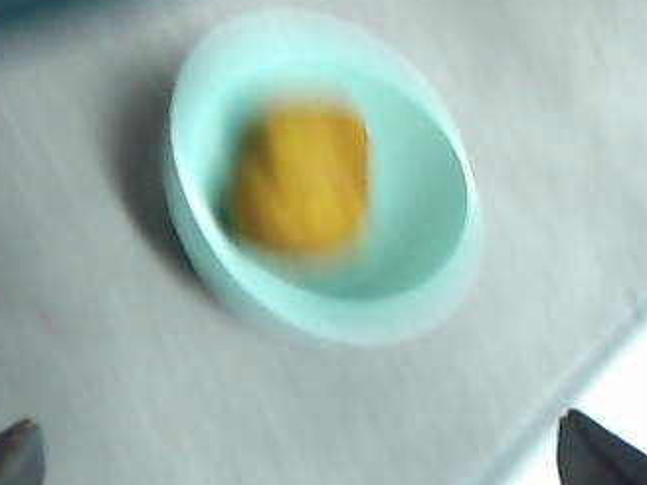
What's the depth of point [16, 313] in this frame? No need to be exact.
Roughly 30 cm
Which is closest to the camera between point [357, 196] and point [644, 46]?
Point [357, 196]
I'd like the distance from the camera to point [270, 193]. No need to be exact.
Roughly 33 cm
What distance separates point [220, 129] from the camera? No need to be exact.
Roughly 34 cm
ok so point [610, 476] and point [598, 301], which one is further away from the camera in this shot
Point [598, 301]
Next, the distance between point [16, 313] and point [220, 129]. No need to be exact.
Roughly 10 cm
